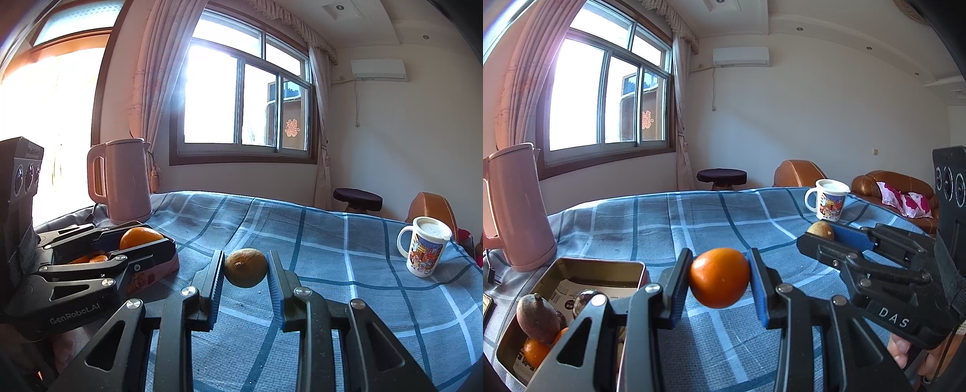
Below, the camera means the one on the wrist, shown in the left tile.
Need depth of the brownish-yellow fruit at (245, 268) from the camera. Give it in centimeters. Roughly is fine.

About 10 centimeters.

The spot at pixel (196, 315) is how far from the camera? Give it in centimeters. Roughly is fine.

Depth: 7 centimeters.

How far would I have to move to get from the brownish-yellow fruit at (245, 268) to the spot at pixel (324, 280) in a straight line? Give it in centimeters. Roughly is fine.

Approximately 21 centimeters.

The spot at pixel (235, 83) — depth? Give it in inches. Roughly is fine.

Roughly 55 inches.

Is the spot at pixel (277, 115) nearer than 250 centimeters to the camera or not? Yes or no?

yes

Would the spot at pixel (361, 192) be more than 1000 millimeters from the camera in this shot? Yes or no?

yes

